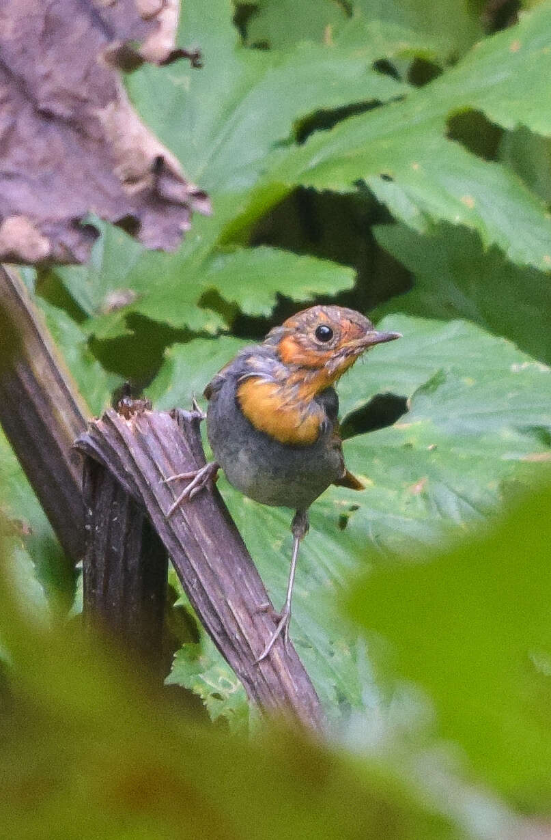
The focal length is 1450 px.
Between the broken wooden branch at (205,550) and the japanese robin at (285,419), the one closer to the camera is the broken wooden branch.
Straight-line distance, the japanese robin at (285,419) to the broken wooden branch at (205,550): 0.083 m.
